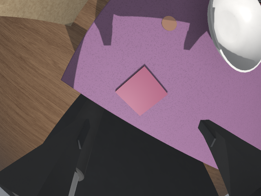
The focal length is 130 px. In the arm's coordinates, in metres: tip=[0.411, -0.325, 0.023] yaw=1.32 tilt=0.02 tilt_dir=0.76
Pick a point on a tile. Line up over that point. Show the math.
Tile: at (141, 91)
Going straight down, the gripper lands at: (138, 87)
Offset right in the image: about 0.005 m
Offset up in the image: about -0.006 m
Image right, in the arm's axes = (cos(yaw), sin(yaw)) = (cos(1.32), sin(1.32)) = (0.248, 0.969)
Image up, in the arm's axes = (-sin(yaw), cos(yaw)) = (-0.969, 0.248)
Move = offset right * image right + offset up * image up = 0.005 * (0.248, 0.969) + (-0.006) * (-0.969, 0.248) = (0.007, 0.003) m
New position = tip + move = (0.411, -0.325) + (0.007, 0.003) = (0.418, -0.322) m
Distance to move = sqrt(0.007^2 + 0.003^2) = 0.008 m
Lined up already (within 0.02 m)? 0.008 < 0.02, so yes
